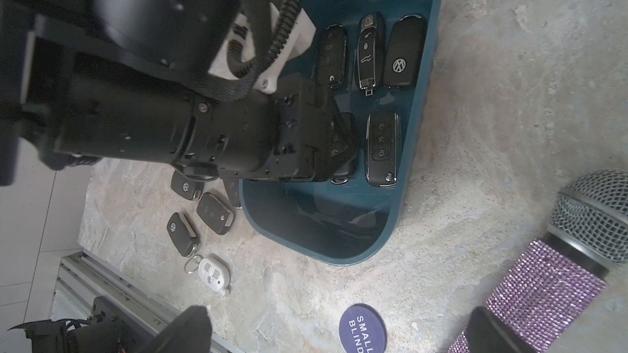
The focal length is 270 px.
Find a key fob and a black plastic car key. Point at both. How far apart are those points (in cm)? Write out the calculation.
Key fob: pixel (409, 31), depth ≈ 25.7 cm
Black plastic car key: pixel (369, 66), depth ≈ 27.0 cm
Difference across the image ≈ 4.5 cm
Depth difference = 27.0 - 25.7 = 1.3 cm
Straight-line distance = sqrt(difference across the image^2 + depth difference^2) = sqrt(4.5^2 + 1.3^2) = 4.7 cm
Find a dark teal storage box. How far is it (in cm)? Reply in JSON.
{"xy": [335, 222], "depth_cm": 28.6}
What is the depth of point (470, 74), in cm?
24.3
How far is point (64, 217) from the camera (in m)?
0.621
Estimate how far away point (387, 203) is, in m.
0.263
